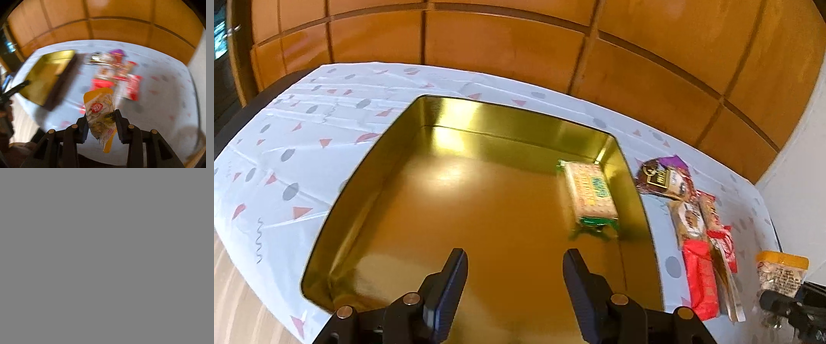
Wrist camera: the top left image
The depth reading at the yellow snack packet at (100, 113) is 9.7 cm.
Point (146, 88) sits 23.3 cm from the camera.
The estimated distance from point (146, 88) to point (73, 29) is 60.3 cm.
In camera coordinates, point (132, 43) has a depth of 38.8 cm.
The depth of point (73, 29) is 43.0 cm.
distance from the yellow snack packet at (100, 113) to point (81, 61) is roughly 30.0 cm
